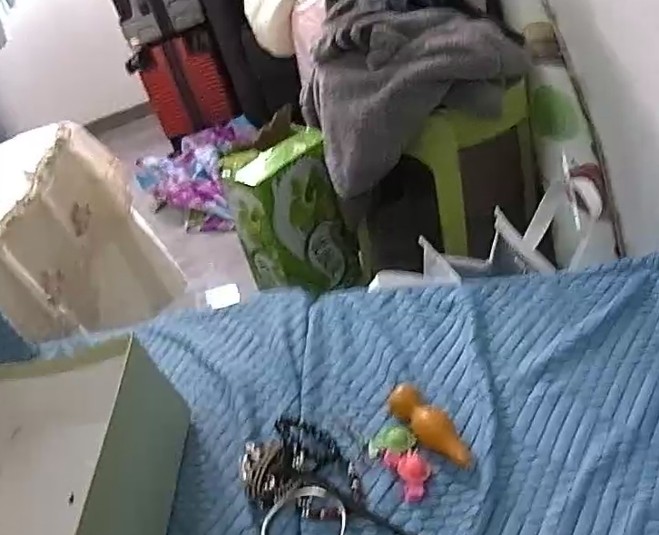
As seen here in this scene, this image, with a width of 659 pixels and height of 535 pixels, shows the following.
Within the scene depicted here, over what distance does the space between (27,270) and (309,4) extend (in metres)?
0.714

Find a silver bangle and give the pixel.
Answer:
[303, 534]

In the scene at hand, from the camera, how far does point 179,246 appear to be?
1436mm

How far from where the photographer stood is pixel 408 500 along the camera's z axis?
1.209ft

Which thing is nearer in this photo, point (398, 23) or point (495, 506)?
point (495, 506)

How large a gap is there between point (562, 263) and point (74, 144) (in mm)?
792

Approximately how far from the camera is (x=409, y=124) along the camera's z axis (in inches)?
28.82

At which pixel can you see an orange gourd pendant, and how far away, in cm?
(435, 427), 38.8 cm

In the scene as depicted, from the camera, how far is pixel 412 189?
3.183 ft

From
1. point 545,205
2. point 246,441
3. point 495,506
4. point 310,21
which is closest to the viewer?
point 495,506

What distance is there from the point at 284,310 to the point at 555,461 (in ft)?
0.951

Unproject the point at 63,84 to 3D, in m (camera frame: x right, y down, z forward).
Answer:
(-1.146, -0.859, 2.181)

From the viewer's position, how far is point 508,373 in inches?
17.26

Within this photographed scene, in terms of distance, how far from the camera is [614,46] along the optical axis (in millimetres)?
671

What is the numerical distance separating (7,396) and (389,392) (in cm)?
35.4

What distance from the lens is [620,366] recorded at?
16.63 inches

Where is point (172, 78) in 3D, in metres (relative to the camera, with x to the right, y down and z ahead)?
(-0.477, -0.601, 1.616)

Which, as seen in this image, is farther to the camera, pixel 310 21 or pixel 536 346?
pixel 310 21

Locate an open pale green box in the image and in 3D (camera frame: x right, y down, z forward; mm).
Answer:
(133, 457), at (-144, 133, 372)

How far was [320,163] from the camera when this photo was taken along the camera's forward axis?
980mm

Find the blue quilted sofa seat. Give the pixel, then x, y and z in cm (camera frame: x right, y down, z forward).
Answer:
[578, 375], at (20.7, 8.3, 42.4)
